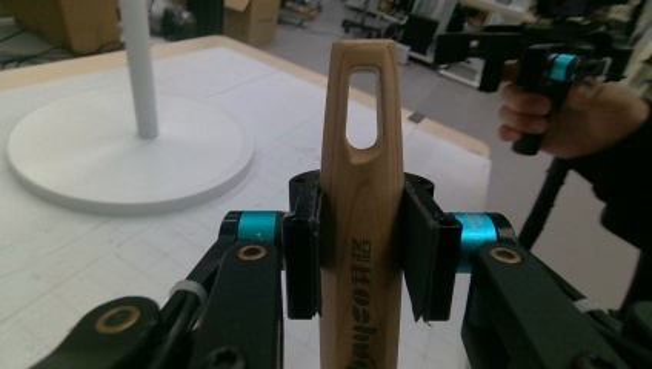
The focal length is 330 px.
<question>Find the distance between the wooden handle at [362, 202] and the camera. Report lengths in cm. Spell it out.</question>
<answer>eight centimetres</answer>
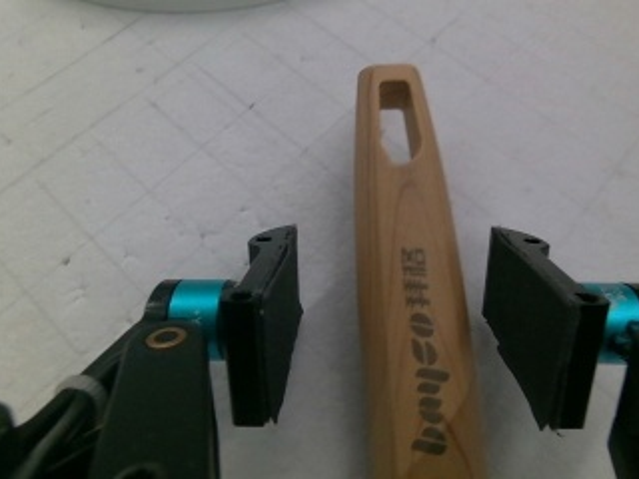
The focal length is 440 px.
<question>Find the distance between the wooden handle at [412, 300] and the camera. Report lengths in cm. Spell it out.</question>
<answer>nine centimetres</answer>
